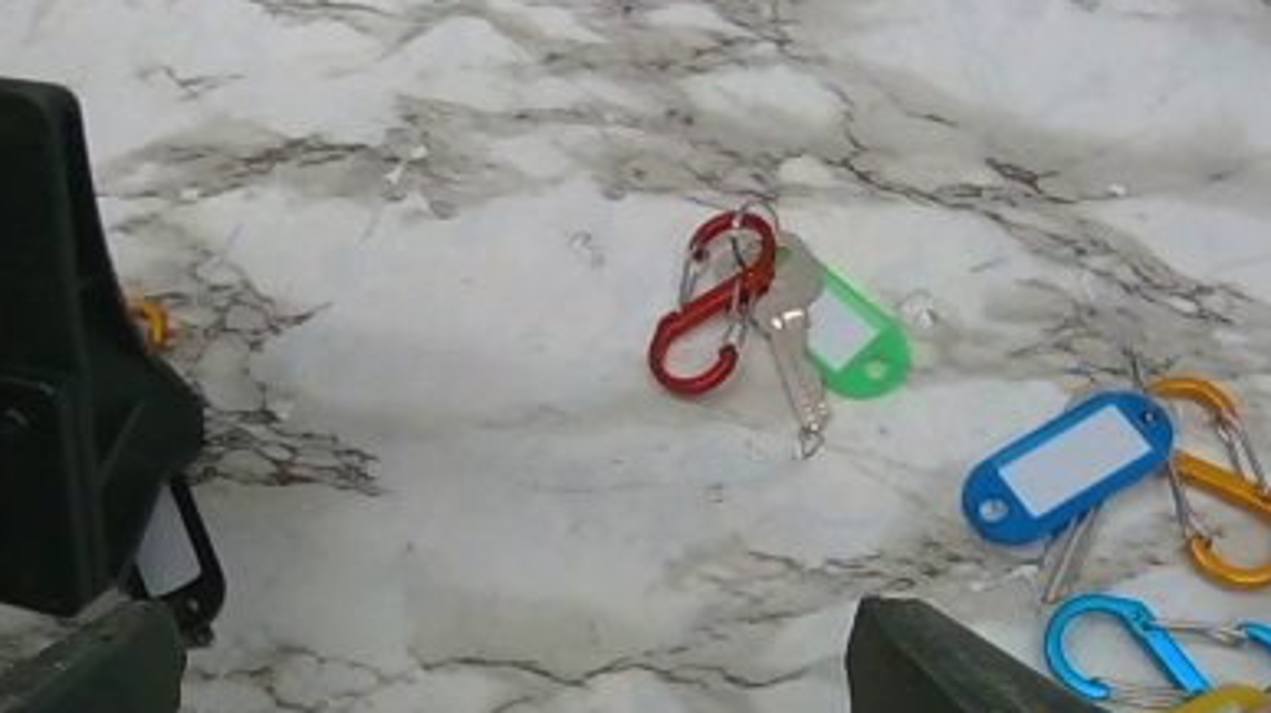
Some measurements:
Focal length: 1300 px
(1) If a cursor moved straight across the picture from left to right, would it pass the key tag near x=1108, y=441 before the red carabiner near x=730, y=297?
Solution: no
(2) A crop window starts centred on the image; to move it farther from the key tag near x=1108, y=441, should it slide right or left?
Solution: left
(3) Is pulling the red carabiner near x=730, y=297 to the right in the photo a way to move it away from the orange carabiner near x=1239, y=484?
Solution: no
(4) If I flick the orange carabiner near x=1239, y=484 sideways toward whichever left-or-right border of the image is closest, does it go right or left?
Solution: right
